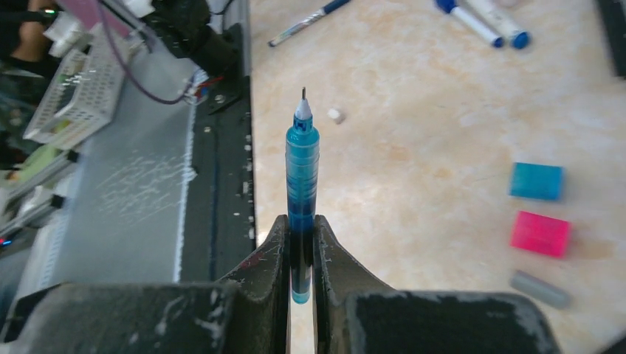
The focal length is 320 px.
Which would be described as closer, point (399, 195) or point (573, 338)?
point (573, 338)

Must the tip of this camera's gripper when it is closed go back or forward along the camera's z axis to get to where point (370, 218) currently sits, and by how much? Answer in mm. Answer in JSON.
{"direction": "forward", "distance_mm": 150}

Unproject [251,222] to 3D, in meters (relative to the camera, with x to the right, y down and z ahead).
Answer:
(-0.073, 0.051, 0.377)

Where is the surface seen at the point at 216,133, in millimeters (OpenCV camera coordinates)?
(-146, -70, 484)

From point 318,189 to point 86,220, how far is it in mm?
502

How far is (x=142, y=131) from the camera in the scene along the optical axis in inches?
24.37

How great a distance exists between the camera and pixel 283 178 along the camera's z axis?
0.378m

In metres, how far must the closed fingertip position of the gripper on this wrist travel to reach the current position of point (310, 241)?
0.023

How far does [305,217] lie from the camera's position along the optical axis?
115 mm

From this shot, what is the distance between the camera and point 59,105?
0.787 metres

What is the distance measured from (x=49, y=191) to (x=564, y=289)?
0.913 m

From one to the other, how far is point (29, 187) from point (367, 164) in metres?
0.899

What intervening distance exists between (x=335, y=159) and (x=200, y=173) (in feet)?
0.713

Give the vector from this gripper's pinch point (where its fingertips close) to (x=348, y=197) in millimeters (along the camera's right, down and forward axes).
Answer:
(39, -2, 173)

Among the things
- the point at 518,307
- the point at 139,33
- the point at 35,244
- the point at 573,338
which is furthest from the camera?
the point at 139,33

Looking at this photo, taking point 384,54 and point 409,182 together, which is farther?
point 384,54

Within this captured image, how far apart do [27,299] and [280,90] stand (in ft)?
1.887

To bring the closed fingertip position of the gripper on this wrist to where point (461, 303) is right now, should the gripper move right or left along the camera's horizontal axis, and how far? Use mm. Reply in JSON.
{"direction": "right", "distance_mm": 20}

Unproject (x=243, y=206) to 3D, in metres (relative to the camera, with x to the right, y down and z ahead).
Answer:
(-0.085, 0.034, 0.393)

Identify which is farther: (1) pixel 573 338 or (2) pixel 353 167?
(2) pixel 353 167

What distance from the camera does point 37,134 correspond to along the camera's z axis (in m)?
0.719

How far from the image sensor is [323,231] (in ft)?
0.390

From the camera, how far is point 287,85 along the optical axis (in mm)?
446

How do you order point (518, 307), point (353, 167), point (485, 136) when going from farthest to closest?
point (353, 167)
point (485, 136)
point (518, 307)

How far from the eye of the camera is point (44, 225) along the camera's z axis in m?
0.690

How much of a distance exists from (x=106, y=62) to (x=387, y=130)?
75.1 centimetres

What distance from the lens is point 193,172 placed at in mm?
470
